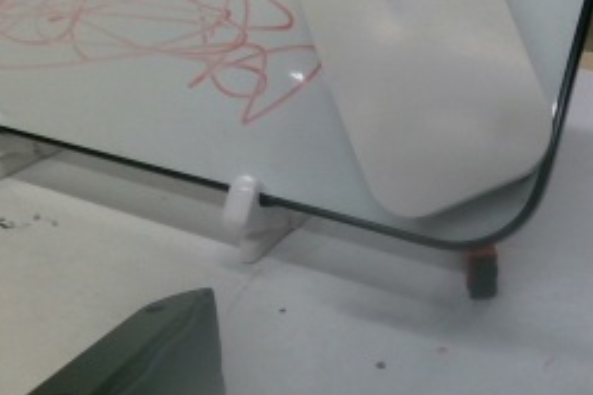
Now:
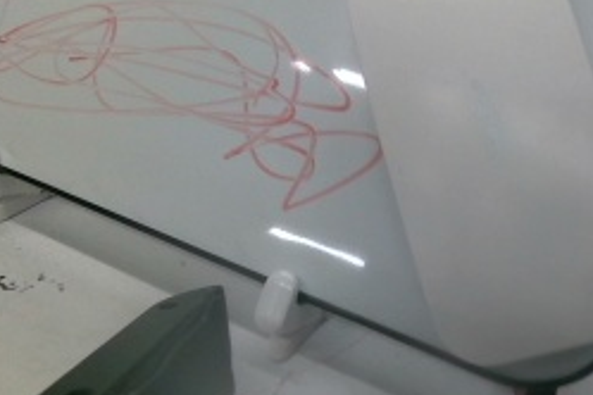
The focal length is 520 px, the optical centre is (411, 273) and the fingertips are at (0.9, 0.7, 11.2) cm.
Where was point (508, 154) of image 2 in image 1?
[419, 29]
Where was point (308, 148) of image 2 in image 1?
[260, 66]
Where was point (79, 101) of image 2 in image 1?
[60, 56]
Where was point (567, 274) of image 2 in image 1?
[478, 122]
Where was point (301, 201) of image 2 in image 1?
[257, 113]
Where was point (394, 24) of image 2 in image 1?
out of view
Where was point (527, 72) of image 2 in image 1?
out of view
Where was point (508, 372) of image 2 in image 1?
[445, 234]
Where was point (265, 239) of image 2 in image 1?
[228, 152]
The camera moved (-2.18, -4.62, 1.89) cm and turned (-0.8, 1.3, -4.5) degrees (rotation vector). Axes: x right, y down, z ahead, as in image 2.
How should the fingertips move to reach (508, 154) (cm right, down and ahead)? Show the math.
Match in image 1: (419, 29)
Lens distortion: small
Corrected for the turn = (419, 29) rotated by (0.8, -1.3, 4.5) degrees = (427, 21)
Disparity in y = 21 − 154 = -133 px
Pixels from centre = 21 − 273 = -252 px
Depth = (focal length × move down − pixels from centre × move ahead) / disparity = (520 × (-4.62) − (-252) × 1.89) / (-133) = (-2402.4 − (-476.28)) / (-133) = -1926.12 / (-133) = 14.5 cm
Right of the camera = (x − centre x) × depth / focal length = (508 − 411) × 14.5 / 520 = 2.7 cm
Down from the camera = (y − centre y) × depth / focal length = (154 − 273) × 14.5 / 520 = -3.3 cm
Offset = (right, down, depth) − fingertips = (2.7, -3.3, 14.5) − (0.9, 0.7, 11.2) = (1.8, -4.0, 3.3) cm
If I closed now, would that point be between the fingertips? no
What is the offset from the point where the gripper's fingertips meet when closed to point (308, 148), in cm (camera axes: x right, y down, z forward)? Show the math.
Match in image 1: (260, 66)
Lens distortion: small
Corrected for the turn = (260, 66) rotated by (0.8, -1.3, 4.5) degrees = (263, 44)
Disparity in y = 44 − 148 = -104 px
Pixels from centre = 44 − 273 = -229 px
Depth = (focal length × move down − pixels from centre × move ahead) / disparity = (520 × (-4.62) − (-229) × 1.89) / (-104) = (-2402.4 − (-432.81)) / (-104) = -1969.59 / (-104) = 18.9 cm
Right of the camera = (x − centre x) × depth / focal length = (308 − 411) × 18.9 / 520 = -3.7 cm
Down from the camera = (y − centre y) × depth / focal length = (148 − 273) × 18.9 / 520 = -4.5 cm
Offset = (right, down, depth) − fingertips = (-3.7, -4.5, 18.9) − (0.9, 0.7, 11.2) = (-4.6, -5.2, 7.7) cm
If I closed now, would that point be between the fingertips? no
